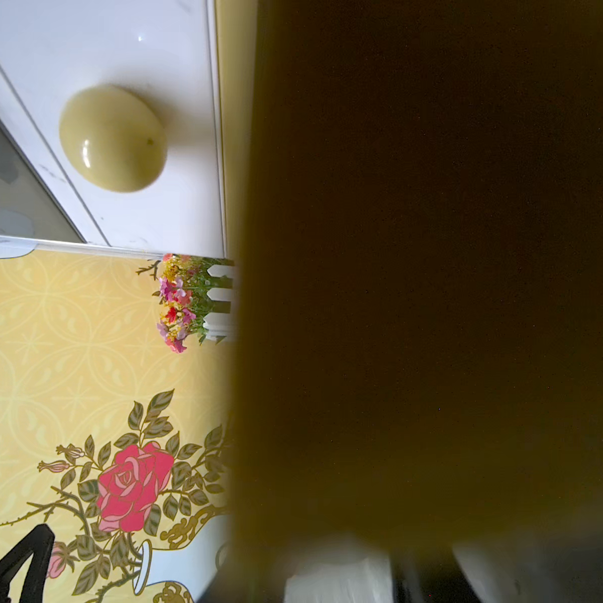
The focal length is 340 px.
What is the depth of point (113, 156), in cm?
10.1
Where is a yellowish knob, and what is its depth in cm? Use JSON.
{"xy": [110, 130], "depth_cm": 9.9}
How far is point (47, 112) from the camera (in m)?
0.112
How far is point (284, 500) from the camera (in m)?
0.098
